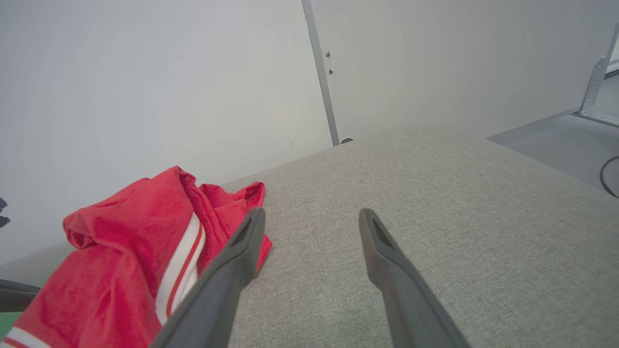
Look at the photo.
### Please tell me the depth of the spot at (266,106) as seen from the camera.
53.5 centimetres

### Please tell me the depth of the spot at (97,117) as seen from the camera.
46.9 centimetres

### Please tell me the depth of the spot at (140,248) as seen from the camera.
16.4 centimetres

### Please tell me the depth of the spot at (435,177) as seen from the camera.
26.5 centimetres

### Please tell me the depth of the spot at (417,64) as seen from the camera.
58.9 centimetres

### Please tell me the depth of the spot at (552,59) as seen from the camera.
66.0 centimetres

